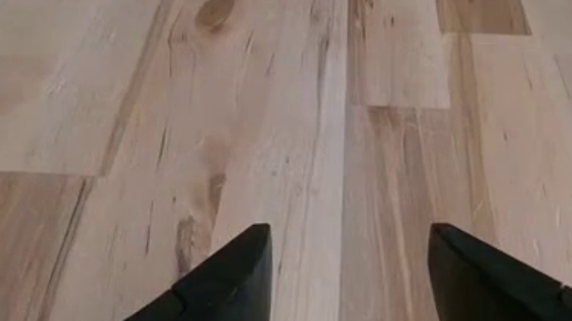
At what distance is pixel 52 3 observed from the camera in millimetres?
257

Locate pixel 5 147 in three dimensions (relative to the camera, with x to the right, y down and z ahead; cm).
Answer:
(-11.1, -0.5, 20.1)

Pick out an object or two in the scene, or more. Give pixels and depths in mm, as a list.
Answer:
- bare wooden worktop (317, 81): 217 mm

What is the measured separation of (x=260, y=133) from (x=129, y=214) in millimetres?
59

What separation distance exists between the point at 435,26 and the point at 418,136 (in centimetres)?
7.1

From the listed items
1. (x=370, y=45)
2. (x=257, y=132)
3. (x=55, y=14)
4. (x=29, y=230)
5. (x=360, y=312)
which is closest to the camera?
(x=360, y=312)

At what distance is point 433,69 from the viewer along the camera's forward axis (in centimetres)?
21.9

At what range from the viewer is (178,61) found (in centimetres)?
22.8

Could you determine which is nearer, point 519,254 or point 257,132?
point 519,254

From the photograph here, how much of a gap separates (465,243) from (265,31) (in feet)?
0.562

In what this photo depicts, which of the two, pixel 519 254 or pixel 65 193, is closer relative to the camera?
pixel 519 254

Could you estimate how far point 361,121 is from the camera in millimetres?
203

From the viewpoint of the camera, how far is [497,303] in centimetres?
7.4

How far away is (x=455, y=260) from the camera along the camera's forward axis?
0.089 meters

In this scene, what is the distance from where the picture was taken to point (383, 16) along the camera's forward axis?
0.798 ft

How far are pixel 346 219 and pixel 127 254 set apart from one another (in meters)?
0.076

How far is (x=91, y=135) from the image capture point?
0.668 ft

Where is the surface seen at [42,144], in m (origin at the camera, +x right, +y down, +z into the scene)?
(-0.097, -0.006, 0.202)
